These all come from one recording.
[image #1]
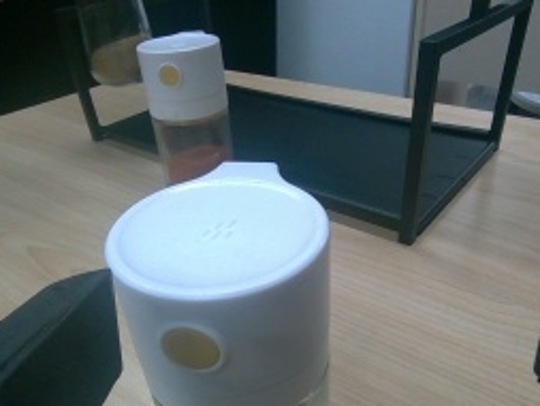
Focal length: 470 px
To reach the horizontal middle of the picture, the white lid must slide right.
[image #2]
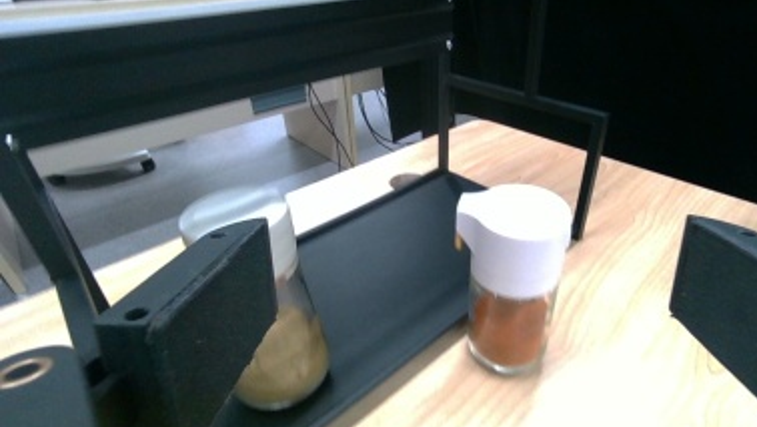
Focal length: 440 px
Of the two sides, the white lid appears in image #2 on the right.
